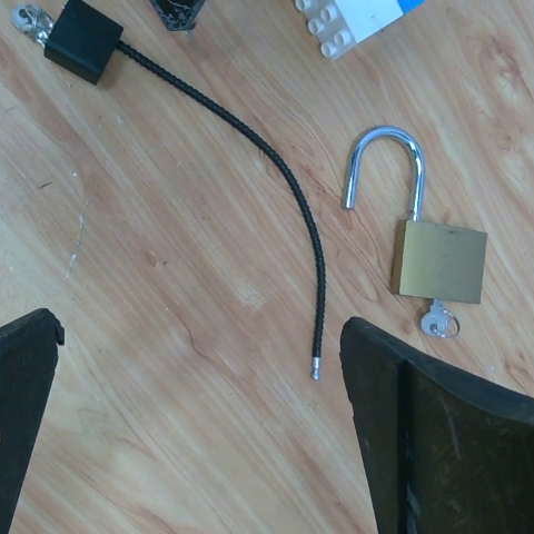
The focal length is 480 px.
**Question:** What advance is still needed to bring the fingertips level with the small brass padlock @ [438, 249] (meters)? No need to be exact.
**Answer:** 0.13 m

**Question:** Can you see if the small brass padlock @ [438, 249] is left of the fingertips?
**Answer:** no

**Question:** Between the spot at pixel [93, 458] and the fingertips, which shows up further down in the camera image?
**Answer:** the spot at pixel [93, 458]

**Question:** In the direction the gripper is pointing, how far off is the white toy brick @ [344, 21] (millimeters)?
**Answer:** 205 mm

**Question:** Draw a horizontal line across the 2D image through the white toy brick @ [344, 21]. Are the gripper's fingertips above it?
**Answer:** no

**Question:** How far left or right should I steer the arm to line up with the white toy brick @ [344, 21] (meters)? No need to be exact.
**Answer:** right 0.08 m

